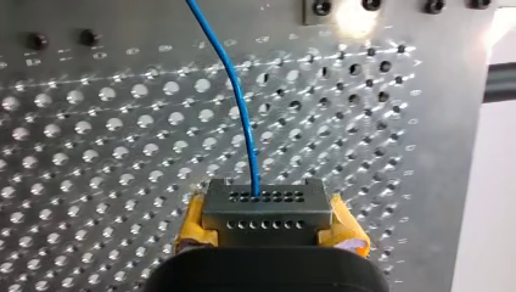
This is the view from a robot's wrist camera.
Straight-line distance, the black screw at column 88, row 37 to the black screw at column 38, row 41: twenty-nine millimetres.
